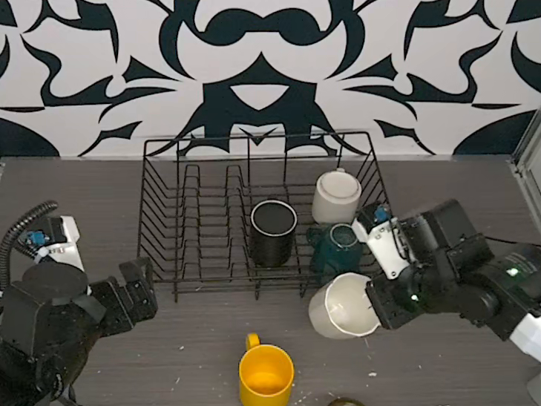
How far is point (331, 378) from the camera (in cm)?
93.4
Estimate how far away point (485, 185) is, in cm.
120.9
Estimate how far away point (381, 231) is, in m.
0.686
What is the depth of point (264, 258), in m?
1.021
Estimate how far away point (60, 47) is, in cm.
106.4
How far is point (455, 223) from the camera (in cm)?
57.4
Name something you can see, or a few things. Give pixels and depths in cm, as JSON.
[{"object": "black mug", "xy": [271, 240], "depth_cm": 97.7}, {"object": "white mug red inside", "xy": [336, 194], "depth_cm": 104.3}, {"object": "yellow mug", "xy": [267, 371], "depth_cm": 89.7}]
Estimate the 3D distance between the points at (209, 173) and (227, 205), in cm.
8.7
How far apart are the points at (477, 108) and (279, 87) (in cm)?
42.4
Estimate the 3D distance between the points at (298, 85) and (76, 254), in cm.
70.0
